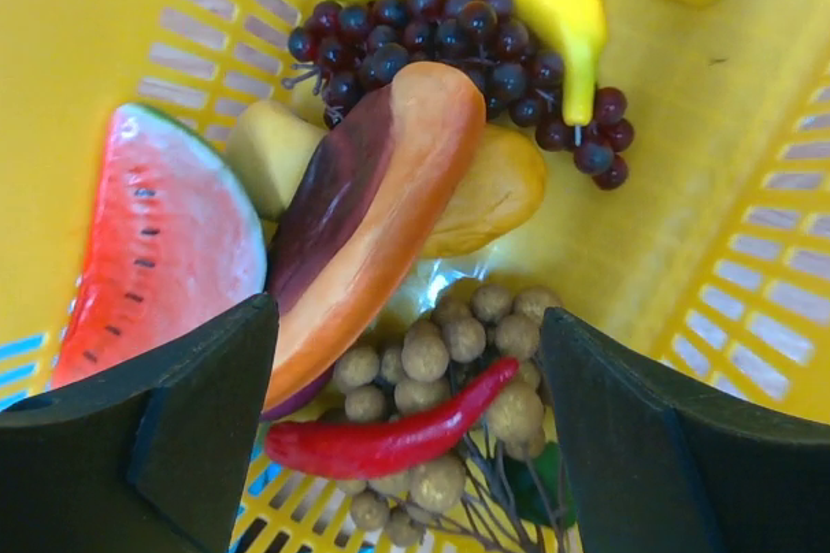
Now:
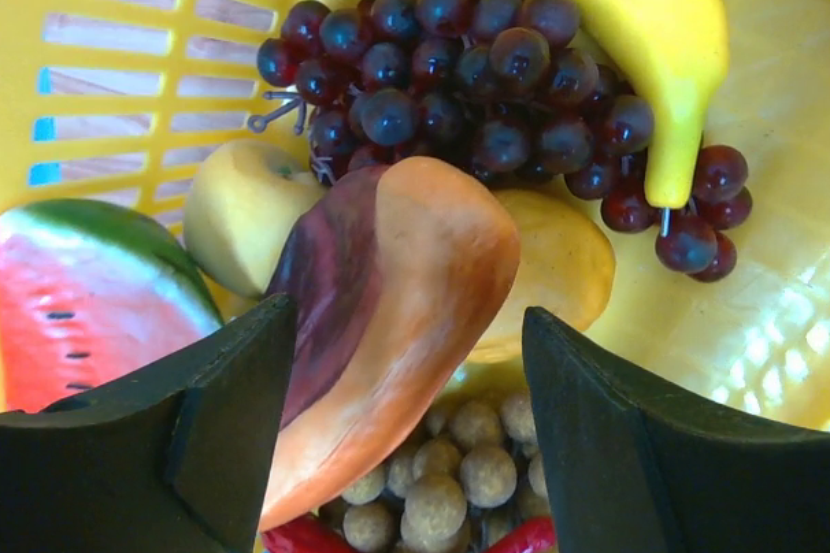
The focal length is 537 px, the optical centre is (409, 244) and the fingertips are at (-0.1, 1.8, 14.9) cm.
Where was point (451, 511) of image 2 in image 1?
[438, 352]
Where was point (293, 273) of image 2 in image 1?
[317, 177]
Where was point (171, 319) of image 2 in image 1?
[226, 205]
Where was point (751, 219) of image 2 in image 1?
[635, 145]
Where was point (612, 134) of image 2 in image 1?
[539, 73]
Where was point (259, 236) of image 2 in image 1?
[289, 156]
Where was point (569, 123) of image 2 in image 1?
[510, 63]
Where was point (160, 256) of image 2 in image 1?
[223, 155]
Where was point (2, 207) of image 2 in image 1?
[121, 101]
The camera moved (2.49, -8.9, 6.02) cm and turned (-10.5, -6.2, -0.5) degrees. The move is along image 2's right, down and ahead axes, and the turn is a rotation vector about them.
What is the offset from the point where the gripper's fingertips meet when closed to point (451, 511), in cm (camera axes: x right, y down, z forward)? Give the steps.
Match in image 1: (438, 352)
Lens distortion: small
Corrected for the turn = (438, 352) rotated by (10.5, 6.2, 0.5) degrees = (495, 253)
Disparity in y = 253 - 511 = -258 px
Pixels from centre = 253 - 244 = 9 px
Depth = (focal length * move down - pixels from centre * move ahead) / disparity = (537 * (-8.9) - 9 * 6.02) / (-258) = (-4779.3 - 54.18) / (-258) = -4833.48 / (-258) = 18.7 cm
Right of the camera = (x - centre x) * depth / focal length = (451 - 409) * 18.7 / 537 = 1.5 cm
Down from the camera = (y - centre y) * depth / focal length = (511 - 244) * 18.7 / 537 = 9.3 cm
From the fingertips = (right, down, depth) - fingertips = (1.5, 9.3, 18.7) - (-0.1, 1.8, 14.9) = (1.6, 7.5, 3.8) cm
Between the fingers? no
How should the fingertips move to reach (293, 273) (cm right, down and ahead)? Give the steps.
Match in image 1: (317, 177)
Lens distortion: small
Corrected for the turn = (317, 177) rotated by (10.5, 6.2, 0.5) degrees = (375, 74)
Disparity in y = 74 - 273 = -199 px
Pixels from centre = 74 - 244 = -170 px
Depth = (focal length * move down - pixels from centre * move ahead) / disparity = (537 * (-8.9) - (-170) * 6.02) / (-199) = (-4779.3 - (-1023.4)) / (-199) = -3755.9 / (-199) = 18.9 cm
Right of the camera = (x - centre x) * depth / focal length = (293 - 409) * 18.9 / 537 = -4.1 cm
Down from the camera = (y - centre y) * depth / focal length = (273 - 244) * 18.9 / 537 = 1.0 cm
From the fingertips = (right, down, depth) - fingertips = (-4.1, 1.0, 18.9) - (-0.1, 1.8, 14.9) = (-4.0, -0.8, 4.0) cm
Between the fingers? no
